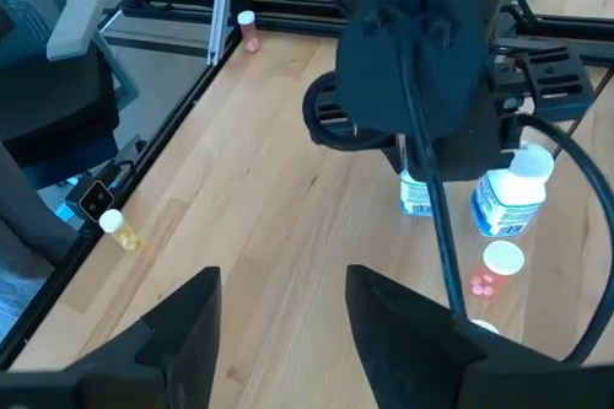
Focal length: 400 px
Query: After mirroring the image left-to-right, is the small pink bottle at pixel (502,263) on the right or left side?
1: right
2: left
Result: 2
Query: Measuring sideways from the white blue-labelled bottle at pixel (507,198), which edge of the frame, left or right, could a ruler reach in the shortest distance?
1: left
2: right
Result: 2
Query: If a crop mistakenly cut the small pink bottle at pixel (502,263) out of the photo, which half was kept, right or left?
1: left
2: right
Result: 1
